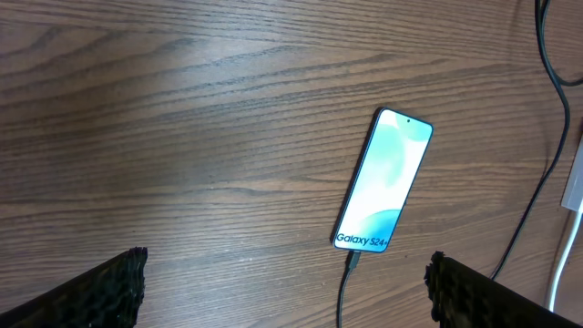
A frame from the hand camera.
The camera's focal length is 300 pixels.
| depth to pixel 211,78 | 0.239 metres |
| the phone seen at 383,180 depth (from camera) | 0.318 metres |
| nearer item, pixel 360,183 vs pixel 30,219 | Pixel 30,219 |
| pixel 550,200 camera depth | 0.452 metres |
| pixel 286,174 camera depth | 0.286 metres |
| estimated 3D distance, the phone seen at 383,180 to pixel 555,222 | 0.370 metres |
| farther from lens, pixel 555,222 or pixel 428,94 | Pixel 555,222 |
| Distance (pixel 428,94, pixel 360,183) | 0.122 metres |
